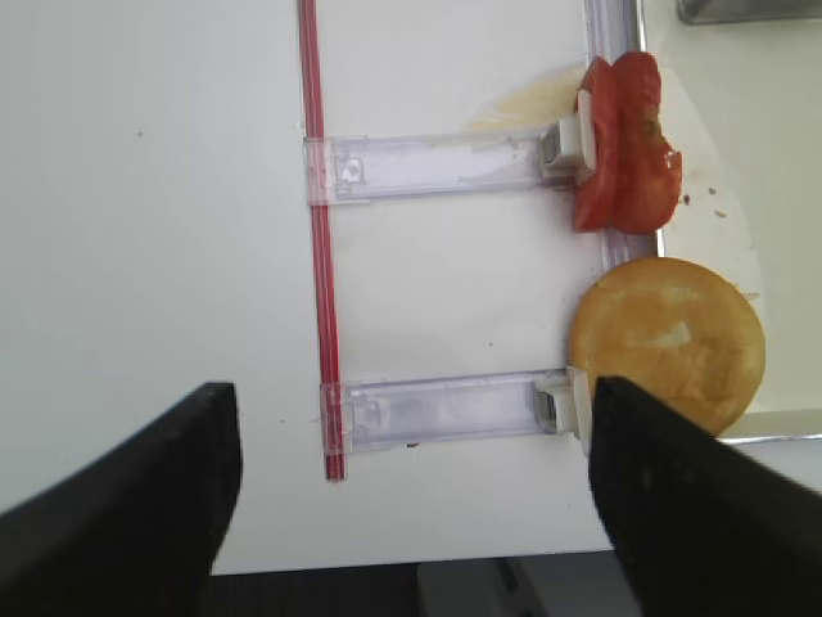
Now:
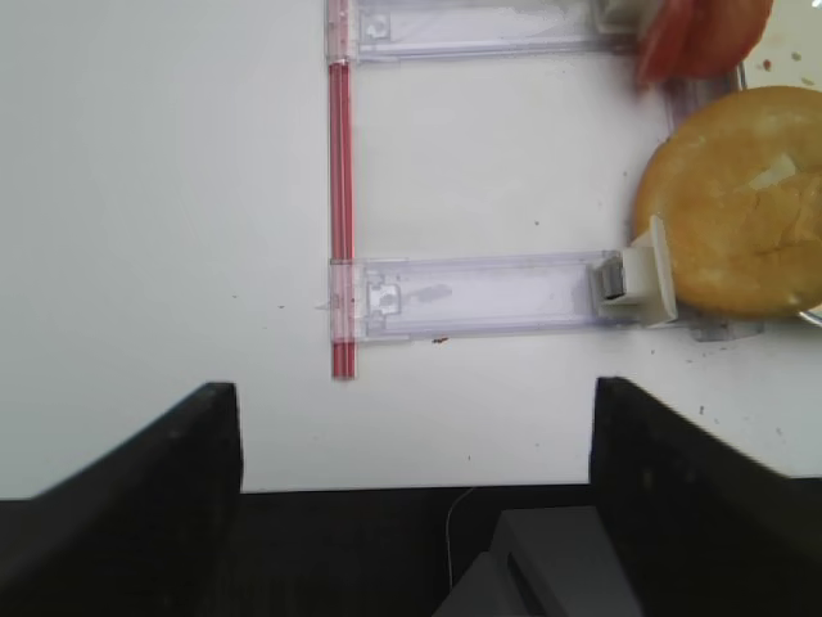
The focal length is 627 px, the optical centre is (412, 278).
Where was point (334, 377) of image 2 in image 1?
[327, 479]
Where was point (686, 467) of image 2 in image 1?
on the gripper
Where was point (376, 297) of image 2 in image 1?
[360, 413]
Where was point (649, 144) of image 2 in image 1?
[584, 273]
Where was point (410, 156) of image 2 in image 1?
[383, 287]
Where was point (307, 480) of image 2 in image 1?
[310, 562]
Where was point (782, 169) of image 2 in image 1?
[680, 334]
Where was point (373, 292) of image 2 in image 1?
[357, 409]
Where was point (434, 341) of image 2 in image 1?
[408, 445]
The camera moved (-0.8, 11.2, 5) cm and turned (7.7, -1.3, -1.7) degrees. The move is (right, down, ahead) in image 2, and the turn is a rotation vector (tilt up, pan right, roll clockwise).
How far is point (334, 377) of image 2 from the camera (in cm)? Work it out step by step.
Same point in image 1: (327, 479)
Lens distortion: small
Without the rotation = (327, 479) rotated by (-7.7, 1.3, 1.7) degrees = (330, 573)
Parallax in y = 573 - 377 = 196 px
Pixels from centre = 573 - 278 = 295 px
Depth = (focal length * move down - pixels from centre * move ahead) / parallax = (627 * 11.2 - 295 * 5) / 196 = (7022.4 - 1475) / 196 = 5547.4 / 196 = 28.3 cm
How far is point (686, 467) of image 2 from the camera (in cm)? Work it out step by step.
Same point in image 1: it moves with the camera, so can't triangulate
Depth ≈ 8.4 cm
